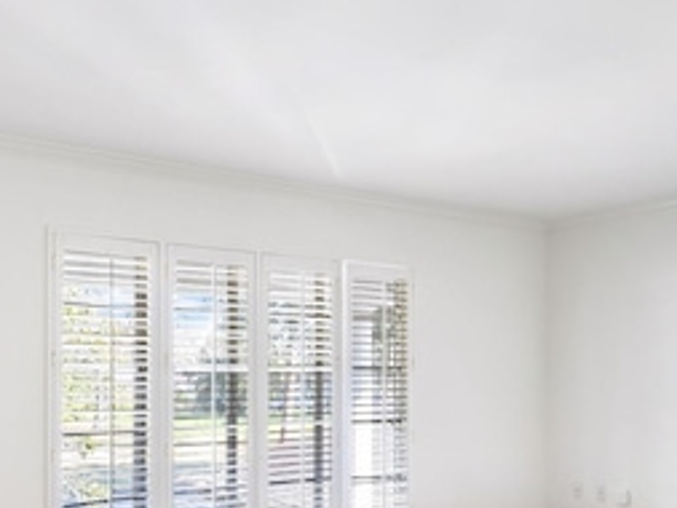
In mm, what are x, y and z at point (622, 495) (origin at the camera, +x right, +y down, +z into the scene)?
(2116, 1803, 6065)

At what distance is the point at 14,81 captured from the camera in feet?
12.6

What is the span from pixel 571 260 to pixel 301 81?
3.68 meters

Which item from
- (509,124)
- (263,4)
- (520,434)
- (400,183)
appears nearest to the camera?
(263,4)

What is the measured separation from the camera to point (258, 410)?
17.4 feet

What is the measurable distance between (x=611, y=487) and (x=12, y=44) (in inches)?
196

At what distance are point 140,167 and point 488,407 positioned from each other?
10.3 ft

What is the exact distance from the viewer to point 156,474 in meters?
4.89

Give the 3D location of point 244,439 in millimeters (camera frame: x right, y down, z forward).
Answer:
(-575, 1165, 5242)

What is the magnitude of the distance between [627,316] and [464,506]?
6.14 feet

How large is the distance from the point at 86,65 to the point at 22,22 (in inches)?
16.2

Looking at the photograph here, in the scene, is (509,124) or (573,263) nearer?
(509,124)

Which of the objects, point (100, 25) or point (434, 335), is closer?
point (100, 25)

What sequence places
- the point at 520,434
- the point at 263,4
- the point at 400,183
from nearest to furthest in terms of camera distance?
the point at 263,4
the point at 400,183
the point at 520,434

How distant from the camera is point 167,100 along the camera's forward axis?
13.1 feet

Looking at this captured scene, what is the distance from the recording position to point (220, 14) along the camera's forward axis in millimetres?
3061

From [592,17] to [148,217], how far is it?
2970 millimetres

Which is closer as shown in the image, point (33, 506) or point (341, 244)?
point (33, 506)

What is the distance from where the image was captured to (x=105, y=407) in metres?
4.77

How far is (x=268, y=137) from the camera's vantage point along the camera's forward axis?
15.0ft

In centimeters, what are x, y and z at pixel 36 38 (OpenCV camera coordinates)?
(-110, -77, 335)

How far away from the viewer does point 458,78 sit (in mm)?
3619

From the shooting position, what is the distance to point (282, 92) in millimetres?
3842
